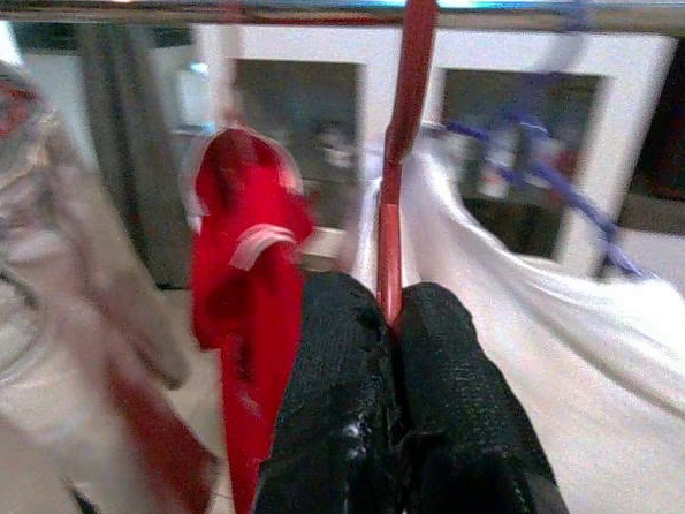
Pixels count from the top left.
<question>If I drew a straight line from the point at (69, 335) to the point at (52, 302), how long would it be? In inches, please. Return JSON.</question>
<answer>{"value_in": 1.1}</answer>
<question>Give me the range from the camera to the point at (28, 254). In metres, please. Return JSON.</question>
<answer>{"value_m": 0.342}</answer>
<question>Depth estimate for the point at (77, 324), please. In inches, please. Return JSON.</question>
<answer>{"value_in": 14.4}</answer>
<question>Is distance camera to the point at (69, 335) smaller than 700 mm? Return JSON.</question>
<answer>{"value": true}</answer>
